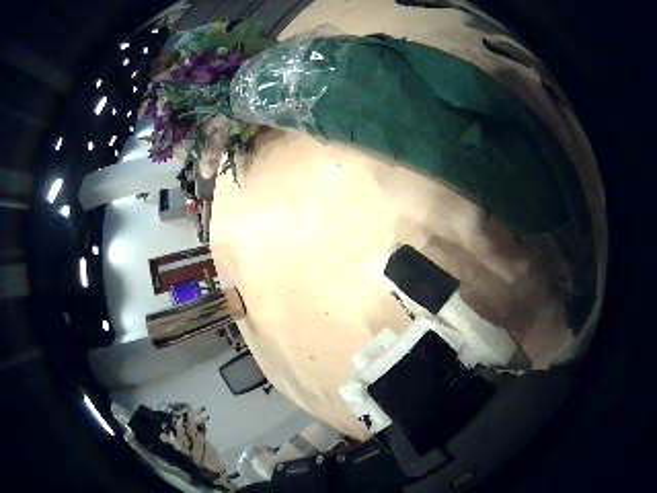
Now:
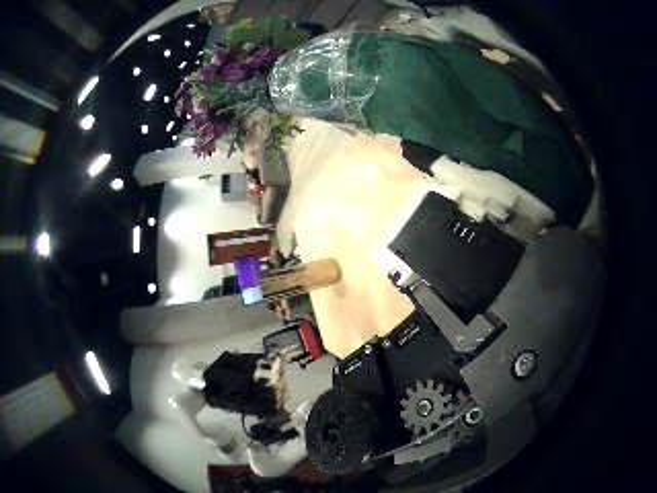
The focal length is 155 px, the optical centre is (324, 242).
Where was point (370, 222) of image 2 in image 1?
[246, 240]
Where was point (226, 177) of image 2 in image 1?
[164, 193]
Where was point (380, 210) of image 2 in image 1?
[250, 221]
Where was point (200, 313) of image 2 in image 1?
[155, 349]
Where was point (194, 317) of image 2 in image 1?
[150, 354]
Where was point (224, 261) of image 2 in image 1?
[168, 289]
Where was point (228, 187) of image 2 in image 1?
[167, 204]
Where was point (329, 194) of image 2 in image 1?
[219, 205]
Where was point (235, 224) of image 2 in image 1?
[174, 245]
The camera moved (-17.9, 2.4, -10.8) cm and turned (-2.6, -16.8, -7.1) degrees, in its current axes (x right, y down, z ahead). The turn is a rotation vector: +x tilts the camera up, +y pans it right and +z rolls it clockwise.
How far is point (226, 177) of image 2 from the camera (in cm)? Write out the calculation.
Match in image 1: (164, 193)
Lens distortion: too large to triangulate
Depth ≈ 355.5 cm
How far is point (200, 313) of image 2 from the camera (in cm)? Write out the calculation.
Match in image 1: (155, 349)
Lens distortion: too large to triangulate
Depth ≈ 178.9 cm
